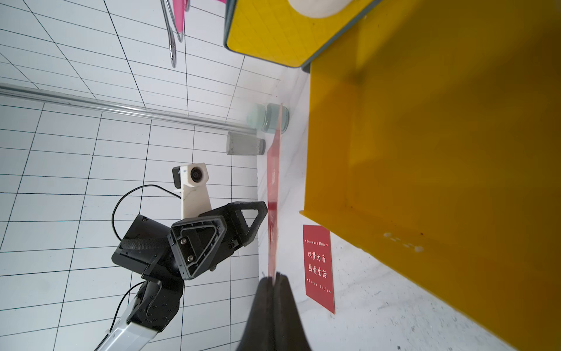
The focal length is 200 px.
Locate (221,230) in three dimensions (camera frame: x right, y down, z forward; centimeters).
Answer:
(-5.8, 5.6, 21.8)

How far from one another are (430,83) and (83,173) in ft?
3.156

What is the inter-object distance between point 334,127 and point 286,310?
18.2 cm

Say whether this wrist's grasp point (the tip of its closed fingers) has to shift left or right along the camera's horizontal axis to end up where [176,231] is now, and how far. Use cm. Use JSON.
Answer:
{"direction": "left", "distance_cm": 12.2}

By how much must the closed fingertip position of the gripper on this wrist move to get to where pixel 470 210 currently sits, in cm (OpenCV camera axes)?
(12.9, -2.9, 3.4)

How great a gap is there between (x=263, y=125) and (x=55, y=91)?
0.768 m

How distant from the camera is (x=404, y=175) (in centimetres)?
16.9

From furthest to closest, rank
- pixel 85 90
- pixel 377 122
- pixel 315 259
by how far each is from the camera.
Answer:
pixel 85 90 → pixel 315 259 → pixel 377 122

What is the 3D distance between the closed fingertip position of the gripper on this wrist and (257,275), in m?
0.816

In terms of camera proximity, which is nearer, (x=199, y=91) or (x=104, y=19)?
(x=104, y=19)

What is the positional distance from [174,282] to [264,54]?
1.116ft

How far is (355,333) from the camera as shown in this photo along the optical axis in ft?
0.984

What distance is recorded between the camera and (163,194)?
77.5 cm

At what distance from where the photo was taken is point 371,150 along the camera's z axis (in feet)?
0.654

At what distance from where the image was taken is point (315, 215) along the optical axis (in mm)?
203

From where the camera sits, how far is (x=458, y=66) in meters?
0.133

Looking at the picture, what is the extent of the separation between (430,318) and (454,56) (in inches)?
9.19

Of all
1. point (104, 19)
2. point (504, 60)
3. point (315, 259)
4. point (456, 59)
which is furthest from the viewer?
point (104, 19)

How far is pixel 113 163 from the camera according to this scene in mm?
736

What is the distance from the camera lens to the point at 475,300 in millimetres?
87

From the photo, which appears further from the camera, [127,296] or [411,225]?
[127,296]

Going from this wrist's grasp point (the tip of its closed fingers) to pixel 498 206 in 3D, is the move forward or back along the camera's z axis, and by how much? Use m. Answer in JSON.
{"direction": "forward", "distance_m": 0.022}

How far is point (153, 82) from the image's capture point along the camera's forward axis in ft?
2.191

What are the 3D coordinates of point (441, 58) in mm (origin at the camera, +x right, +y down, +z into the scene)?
(122, -79, 143)

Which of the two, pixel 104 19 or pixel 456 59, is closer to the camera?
pixel 456 59

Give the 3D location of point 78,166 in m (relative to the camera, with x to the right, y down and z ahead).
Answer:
(-0.691, -0.031, 0.692)

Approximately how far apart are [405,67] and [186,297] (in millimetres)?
860
